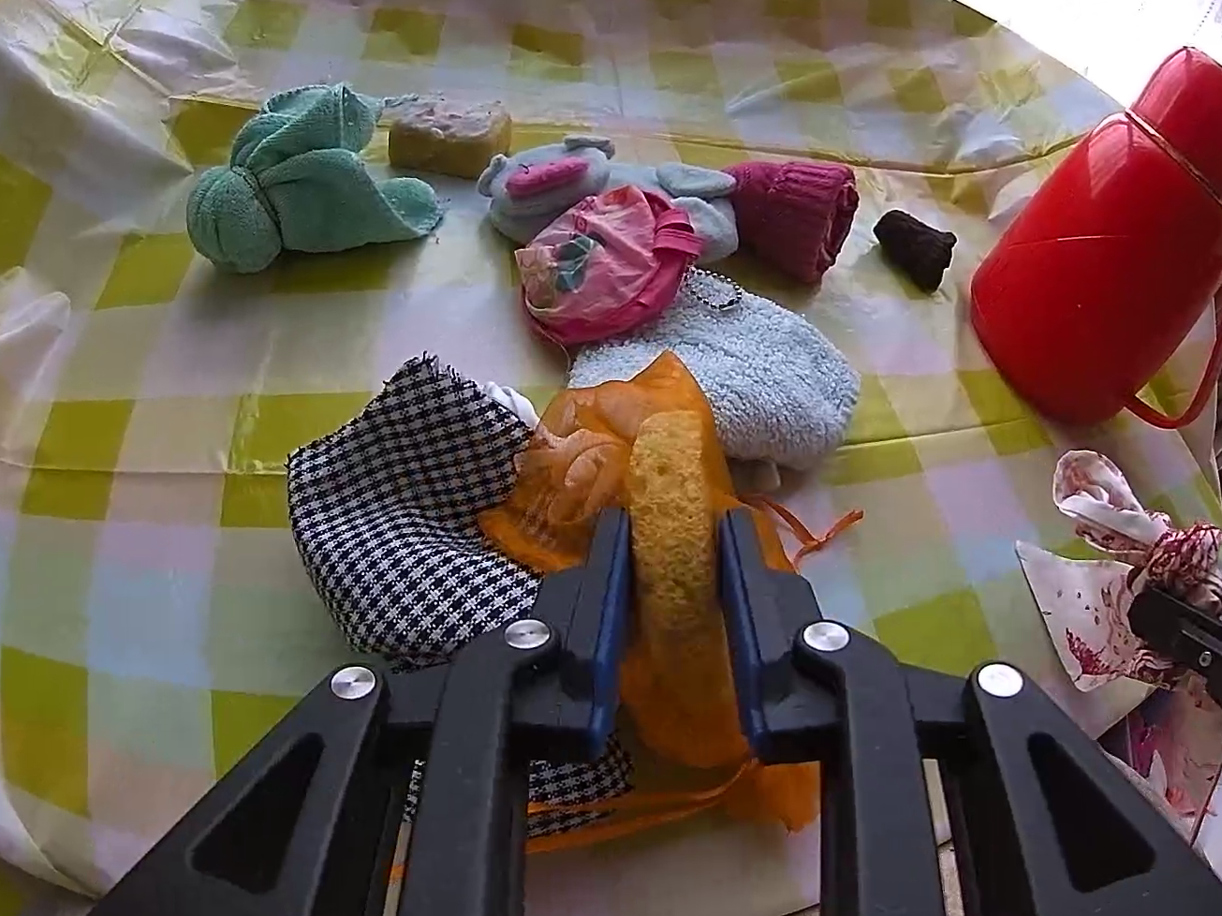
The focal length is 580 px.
1. Suppose the image is cut down the middle and the two halves trade places. Would the black-and-white checked pouch near (387,495) then sit in the right-hand half?
yes
2. Adding atmospheric haze in post, where far objects fade toward gray, which of the pink plush pouch near (611,263) or the black-and-white checked pouch near (387,495) would keep more of its original color?
the black-and-white checked pouch
3. If you crop this photo from the bottom edge upward, is the black-and-white checked pouch near (387,495) the last of the two to be cut away, compared with the pink plush pouch near (611,263)?
no
4. To hold on to the black-and-white checked pouch near (387,495) for as long as possible while panning, which way should the camera go, right or left?
left
